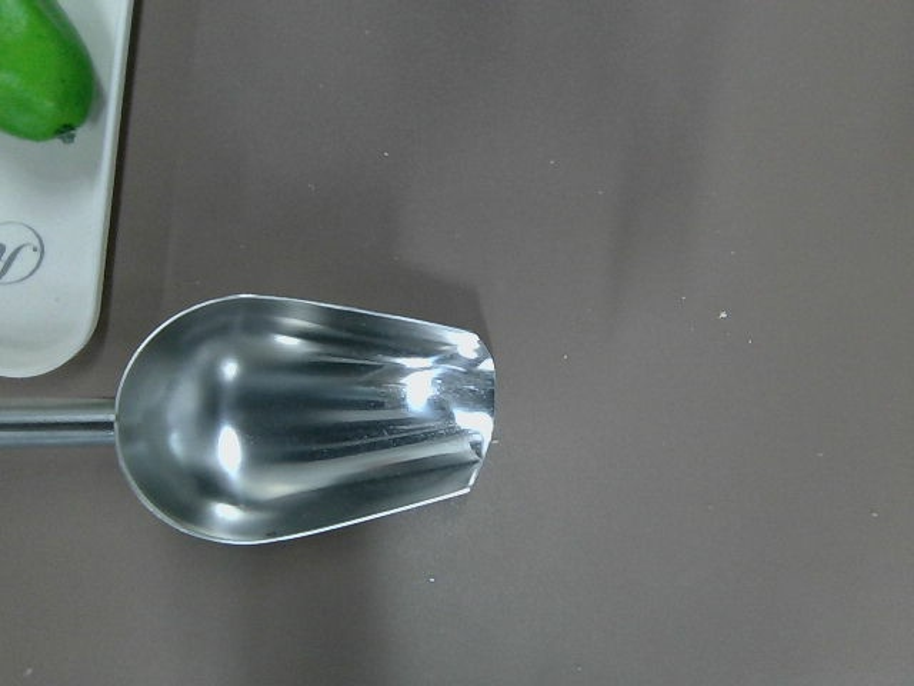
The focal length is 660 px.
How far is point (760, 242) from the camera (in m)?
0.287
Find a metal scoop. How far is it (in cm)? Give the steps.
Pixel: (267, 420)
Opposite edges: (247, 296), (247, 543)
Size in the image = 543 − 296 = 247 px
Physical size ≈ 9.8 cm
Depth = focal length × physical size / size in the image = 660 × 9.8 / 247 = 26.2 cm
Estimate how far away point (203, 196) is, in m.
0.279
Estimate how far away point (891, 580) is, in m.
0.313
